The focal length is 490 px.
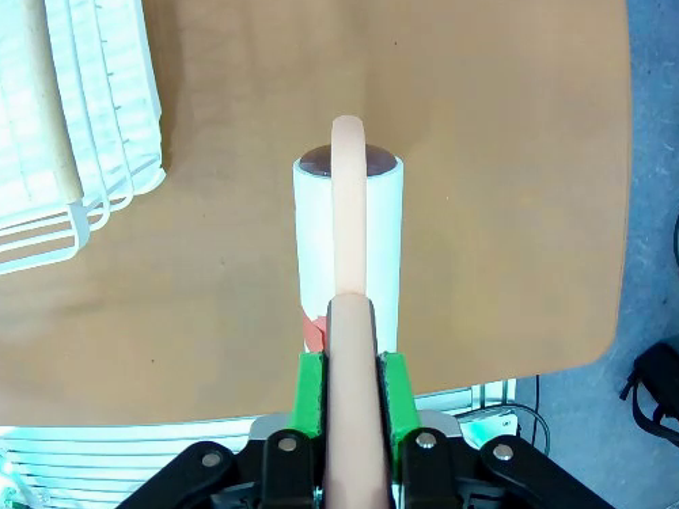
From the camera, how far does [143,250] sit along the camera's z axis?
40.2 centimetres

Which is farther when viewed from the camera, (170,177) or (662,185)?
(662,185)

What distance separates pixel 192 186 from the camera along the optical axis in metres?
0.38

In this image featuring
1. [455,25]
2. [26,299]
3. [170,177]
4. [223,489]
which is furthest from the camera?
[26,299]

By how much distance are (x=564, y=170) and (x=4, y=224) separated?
0.50 m

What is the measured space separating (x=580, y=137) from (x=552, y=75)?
2.22 inches

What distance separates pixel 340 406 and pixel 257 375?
0.35 metres

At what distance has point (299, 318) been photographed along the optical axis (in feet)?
1.39

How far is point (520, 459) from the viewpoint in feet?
0.33

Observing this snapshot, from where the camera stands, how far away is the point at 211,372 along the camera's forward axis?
1.490 ft

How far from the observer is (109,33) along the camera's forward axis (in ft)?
1.06

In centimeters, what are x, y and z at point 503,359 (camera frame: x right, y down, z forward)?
(15.3, 9.9, 43.8)

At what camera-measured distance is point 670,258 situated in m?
1.39

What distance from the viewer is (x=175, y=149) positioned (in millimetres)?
366

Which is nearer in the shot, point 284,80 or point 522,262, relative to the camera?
point 284,80

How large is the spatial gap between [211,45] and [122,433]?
546 mm

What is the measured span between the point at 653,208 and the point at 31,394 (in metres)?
1.61

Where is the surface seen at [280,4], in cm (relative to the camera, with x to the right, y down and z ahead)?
(-4.4, -17.8, 32.0)

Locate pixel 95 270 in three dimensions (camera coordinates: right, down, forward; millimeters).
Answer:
(-222, 14, 411)

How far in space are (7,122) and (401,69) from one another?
1.095ft

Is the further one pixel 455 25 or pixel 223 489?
pixel 455 25

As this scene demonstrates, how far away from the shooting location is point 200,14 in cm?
32.2

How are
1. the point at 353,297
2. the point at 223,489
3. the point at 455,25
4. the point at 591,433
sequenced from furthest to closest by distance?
the point at 591,433 → the point at 455,25 → the point at 353,297 → the point at 223,489
